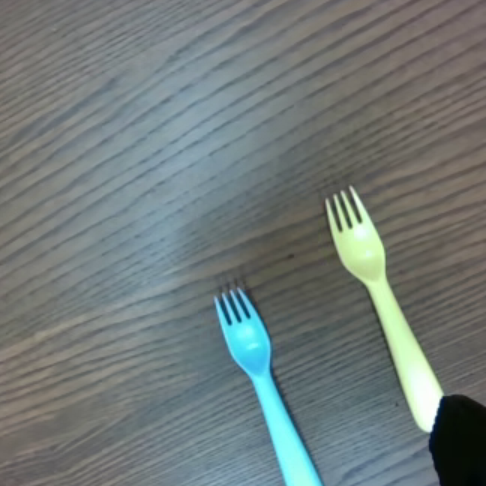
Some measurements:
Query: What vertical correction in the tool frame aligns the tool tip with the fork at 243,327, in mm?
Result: down by 96 mm
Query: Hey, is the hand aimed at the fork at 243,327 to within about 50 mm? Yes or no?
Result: no
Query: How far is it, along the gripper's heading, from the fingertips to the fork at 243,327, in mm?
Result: around 176 mm
